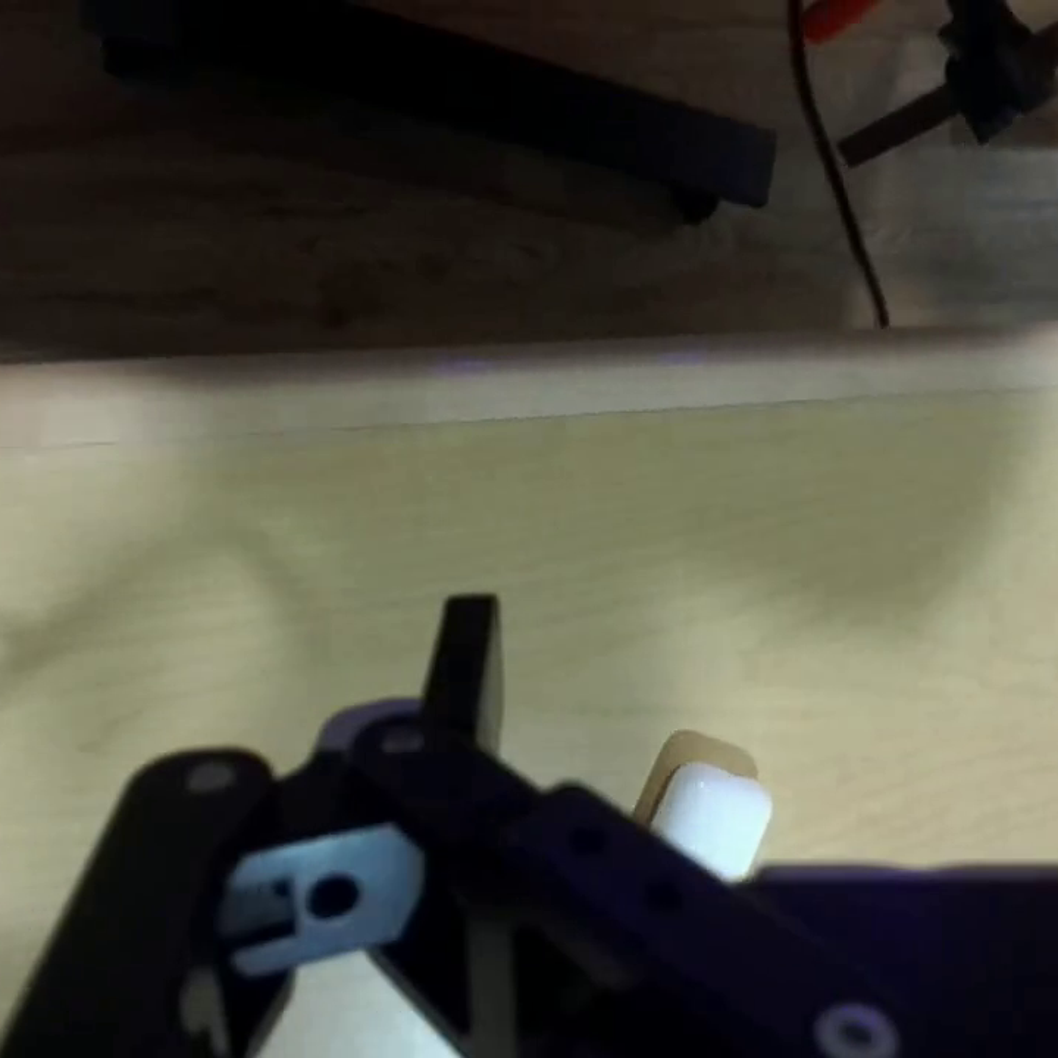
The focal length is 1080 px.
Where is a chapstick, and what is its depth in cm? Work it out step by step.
Location: (710, 820)
Endpoints: (663, 795), (762, 840)
Apparent span = sqrt((762 - 663)**2 + (840 - 795)**2) = 109 px
True span ~ 4.2 cm
Distance = focal length * true span / apparent span = 1080 * 4.2 / 109 = 41.6 cm
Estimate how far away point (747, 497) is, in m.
0.424
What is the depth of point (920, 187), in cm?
128.0
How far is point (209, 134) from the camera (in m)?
1.099
